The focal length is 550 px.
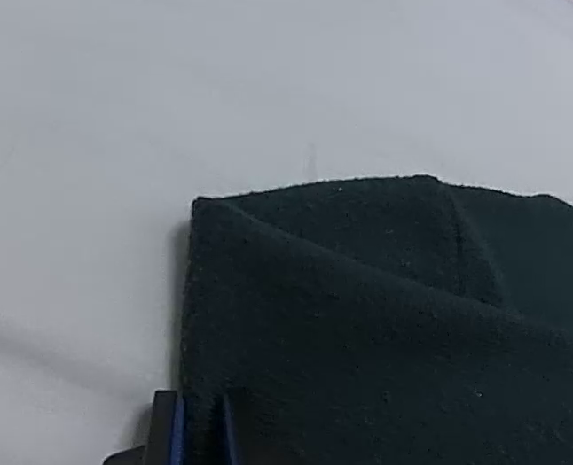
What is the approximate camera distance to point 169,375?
0.340ft

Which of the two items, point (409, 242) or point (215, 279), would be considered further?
point (409, 242)

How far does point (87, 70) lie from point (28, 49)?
23 millimetres

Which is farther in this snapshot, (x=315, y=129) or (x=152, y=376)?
(x=315, y=129)

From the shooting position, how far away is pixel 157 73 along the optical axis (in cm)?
16.5

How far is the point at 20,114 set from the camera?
5.27 inches

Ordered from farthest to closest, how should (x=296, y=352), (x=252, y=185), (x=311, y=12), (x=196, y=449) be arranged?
1. (x=311, y=12)
2. (x=252, y=185)
3. (x=296, y=352)
4. (x=196, y=449)

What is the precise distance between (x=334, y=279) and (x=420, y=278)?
0.103 ft

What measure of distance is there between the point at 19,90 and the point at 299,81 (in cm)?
9.6

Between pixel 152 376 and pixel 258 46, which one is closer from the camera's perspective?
pixel 152 376

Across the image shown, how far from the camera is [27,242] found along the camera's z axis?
0.110 metres

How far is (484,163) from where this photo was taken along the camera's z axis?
7.90 inches

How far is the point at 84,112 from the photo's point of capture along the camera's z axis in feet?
0.468

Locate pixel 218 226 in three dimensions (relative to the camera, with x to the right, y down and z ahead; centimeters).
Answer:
(-1.6, -0.2, 13.1)

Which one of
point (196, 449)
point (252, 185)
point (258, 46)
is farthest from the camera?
point (258, 46)

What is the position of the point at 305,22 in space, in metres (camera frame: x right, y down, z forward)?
(0.011, -0.092, 0.226)

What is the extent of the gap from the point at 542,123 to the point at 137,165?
0.212 metres

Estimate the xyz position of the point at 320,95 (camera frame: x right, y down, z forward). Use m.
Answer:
(0.013, -0.048, 0.188)

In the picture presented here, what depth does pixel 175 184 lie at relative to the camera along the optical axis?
136 millimetres

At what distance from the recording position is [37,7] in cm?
17.2

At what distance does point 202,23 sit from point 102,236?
0.375 feet

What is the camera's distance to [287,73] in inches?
7.56

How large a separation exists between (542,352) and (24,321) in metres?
0.138
